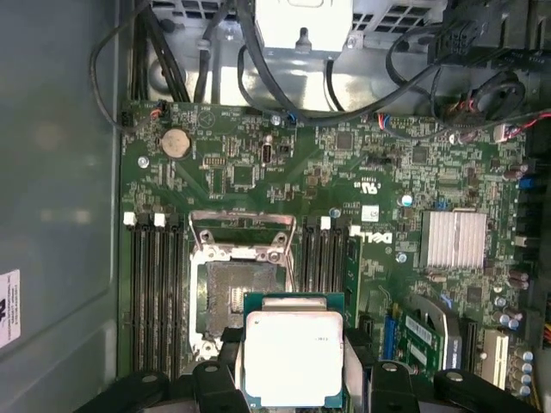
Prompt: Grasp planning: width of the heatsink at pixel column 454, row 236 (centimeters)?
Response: About 4.8 cm.

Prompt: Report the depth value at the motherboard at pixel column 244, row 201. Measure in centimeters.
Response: Estimated at 25.5 cm.

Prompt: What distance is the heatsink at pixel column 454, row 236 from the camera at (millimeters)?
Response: I'd estimate 255 mm.

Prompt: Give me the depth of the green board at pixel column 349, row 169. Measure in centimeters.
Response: The green board at pixel column 349, row 169 sits about 25.8 cm away.

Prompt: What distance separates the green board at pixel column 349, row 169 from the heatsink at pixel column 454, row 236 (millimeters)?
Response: Estimated: 93 mm.

